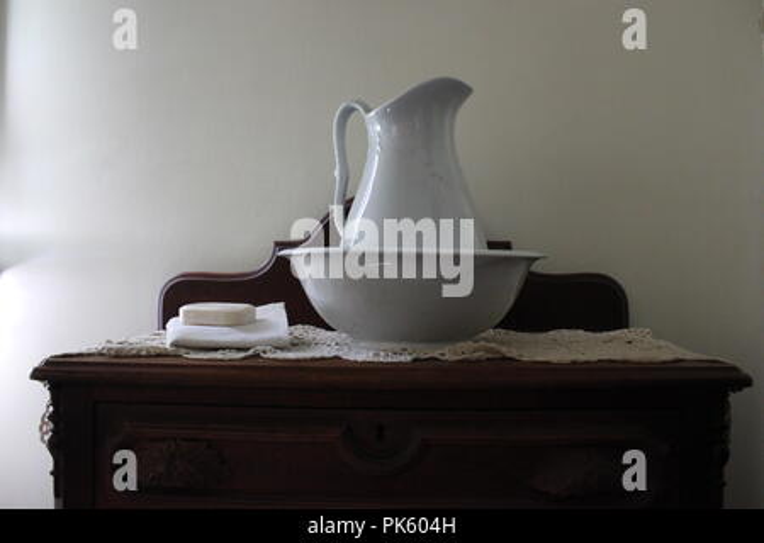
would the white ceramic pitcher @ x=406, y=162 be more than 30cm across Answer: no
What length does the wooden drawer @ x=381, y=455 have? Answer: 74cm
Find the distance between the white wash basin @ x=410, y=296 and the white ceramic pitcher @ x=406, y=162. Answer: 23cm
